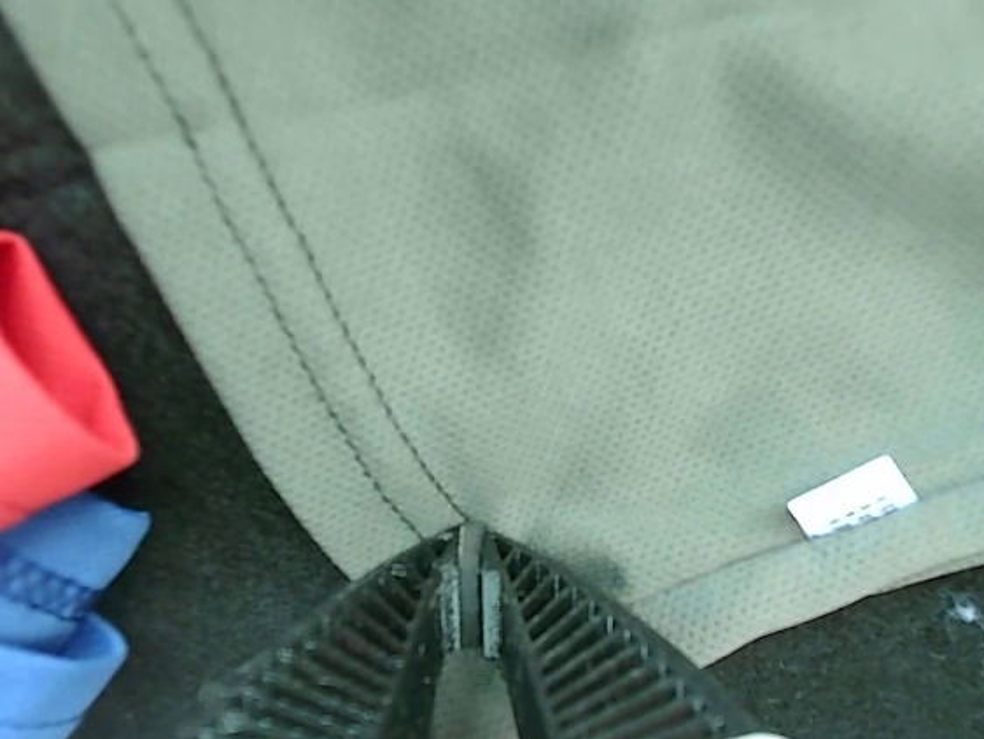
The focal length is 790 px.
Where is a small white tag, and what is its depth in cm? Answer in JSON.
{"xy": [872, 489], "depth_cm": 14.1}
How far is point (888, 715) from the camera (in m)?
0.15
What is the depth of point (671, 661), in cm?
9.9
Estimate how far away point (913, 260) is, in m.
0.14
